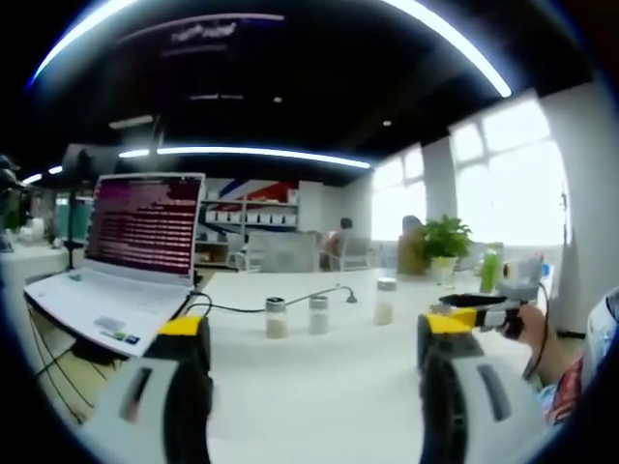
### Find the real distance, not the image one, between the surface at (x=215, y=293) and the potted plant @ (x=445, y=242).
1.13 meters

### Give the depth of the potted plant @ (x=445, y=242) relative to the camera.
0.93 meters

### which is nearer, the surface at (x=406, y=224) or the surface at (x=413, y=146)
the surface at (x=406, y=224)

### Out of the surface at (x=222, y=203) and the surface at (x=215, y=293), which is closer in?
the surface at (x=215, y=293)

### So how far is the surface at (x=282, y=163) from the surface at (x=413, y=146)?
3.16 meters

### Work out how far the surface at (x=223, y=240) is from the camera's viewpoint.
4.71 meters

